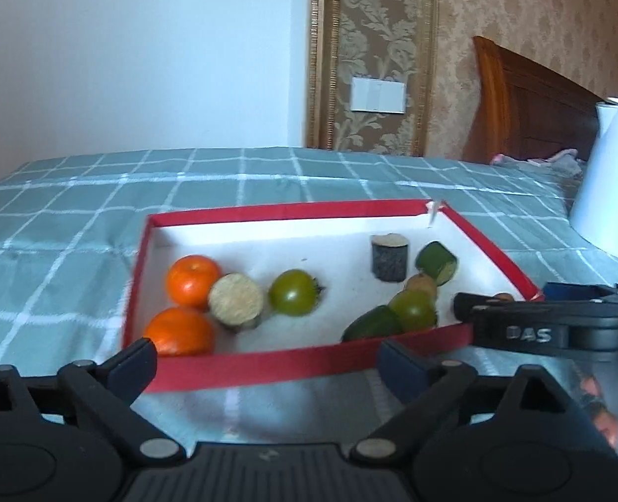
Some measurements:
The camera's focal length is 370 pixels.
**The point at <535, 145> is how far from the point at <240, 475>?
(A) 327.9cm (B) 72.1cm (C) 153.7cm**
C

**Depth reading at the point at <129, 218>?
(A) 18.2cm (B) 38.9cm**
B

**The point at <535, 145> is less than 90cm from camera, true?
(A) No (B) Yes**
A

